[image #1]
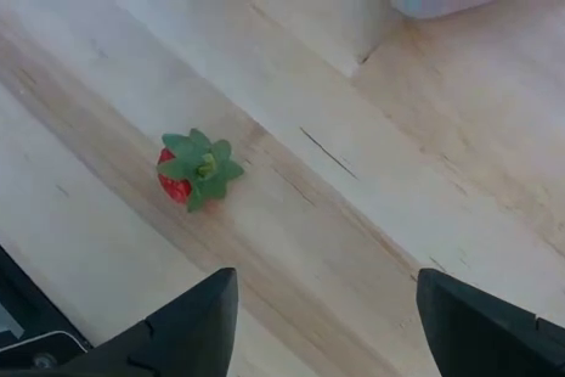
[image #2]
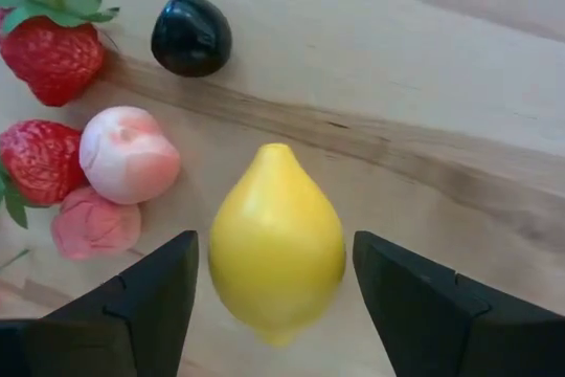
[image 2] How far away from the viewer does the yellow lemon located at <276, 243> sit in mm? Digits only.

96

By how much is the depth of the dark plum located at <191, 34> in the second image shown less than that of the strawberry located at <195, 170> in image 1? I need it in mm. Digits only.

69

